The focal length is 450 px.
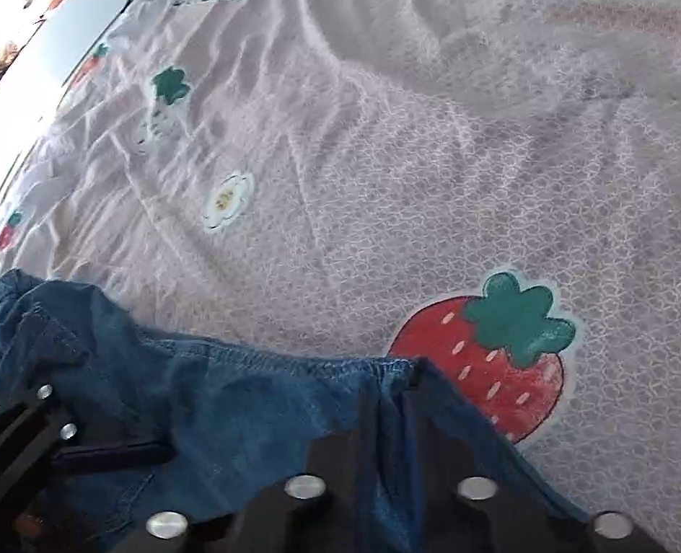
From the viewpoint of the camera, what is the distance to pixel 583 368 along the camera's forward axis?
0.373 ft

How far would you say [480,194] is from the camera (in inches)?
6.03

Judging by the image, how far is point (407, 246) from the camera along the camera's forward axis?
0.161 m

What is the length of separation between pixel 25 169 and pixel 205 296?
43.9 cm

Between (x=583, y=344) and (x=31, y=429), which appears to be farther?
(x=31, y=429)

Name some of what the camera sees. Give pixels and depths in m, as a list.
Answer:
- pink bed sheet [538,106]: 0.151 m

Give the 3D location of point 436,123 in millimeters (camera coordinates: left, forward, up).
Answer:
(-39, 172, 64)

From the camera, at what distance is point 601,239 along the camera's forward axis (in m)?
0.123

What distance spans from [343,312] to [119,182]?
0.236 m

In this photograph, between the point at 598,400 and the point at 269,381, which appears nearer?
the point at 598,400

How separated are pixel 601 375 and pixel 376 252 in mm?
92

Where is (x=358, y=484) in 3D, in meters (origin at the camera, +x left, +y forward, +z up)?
(-0.003, 0.080, -0.041)

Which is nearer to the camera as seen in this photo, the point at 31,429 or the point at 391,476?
the point at 391,476

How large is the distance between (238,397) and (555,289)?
115 mm

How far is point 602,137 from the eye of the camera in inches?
5.27

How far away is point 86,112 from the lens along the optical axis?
0.387 meters

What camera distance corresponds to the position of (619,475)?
0.096 meters

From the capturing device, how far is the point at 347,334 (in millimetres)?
161
